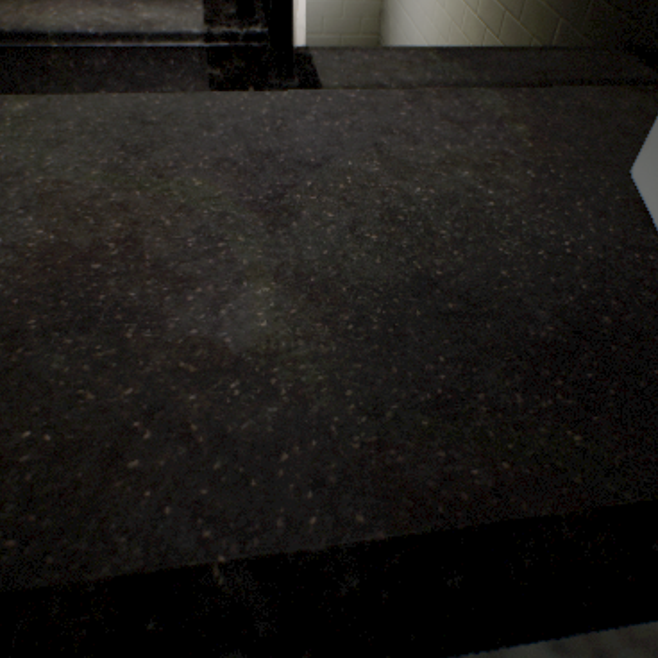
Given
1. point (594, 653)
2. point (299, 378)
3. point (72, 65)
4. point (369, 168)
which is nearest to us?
point (594, 653)

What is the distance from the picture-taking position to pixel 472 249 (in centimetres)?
122

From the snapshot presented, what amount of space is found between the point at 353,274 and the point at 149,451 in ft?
1.69

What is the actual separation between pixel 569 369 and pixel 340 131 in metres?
0.89

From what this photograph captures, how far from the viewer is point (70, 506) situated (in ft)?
2.59

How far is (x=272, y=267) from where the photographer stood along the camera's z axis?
114 cm

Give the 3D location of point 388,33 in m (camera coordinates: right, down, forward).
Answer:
(0.60, -2.94, 5.60)

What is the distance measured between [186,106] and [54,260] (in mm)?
676

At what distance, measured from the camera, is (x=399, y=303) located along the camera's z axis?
1.09 metres

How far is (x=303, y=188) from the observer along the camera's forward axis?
1.34 metres

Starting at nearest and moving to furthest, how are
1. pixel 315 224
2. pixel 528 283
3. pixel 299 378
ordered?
pixel 299 378 → pixel 528 283 → pixel 315 224

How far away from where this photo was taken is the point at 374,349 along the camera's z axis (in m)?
1.01

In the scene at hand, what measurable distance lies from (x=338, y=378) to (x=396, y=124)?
908 millimetres

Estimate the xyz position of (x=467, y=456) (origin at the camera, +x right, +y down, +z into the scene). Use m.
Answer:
(0.21, 0.19, 0.87)

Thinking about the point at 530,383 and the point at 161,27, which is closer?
the point at 530,383

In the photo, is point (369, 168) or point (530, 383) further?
point (369, 168)

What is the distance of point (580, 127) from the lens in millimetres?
1618

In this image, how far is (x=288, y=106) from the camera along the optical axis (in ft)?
5.28

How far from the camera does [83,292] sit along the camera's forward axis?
1069 mm

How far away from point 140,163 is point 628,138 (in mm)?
1322

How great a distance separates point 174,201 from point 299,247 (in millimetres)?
318

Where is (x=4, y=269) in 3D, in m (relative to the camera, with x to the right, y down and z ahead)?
(-0.62, -0.12, 1.10)

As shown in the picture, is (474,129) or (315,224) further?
(474,129)
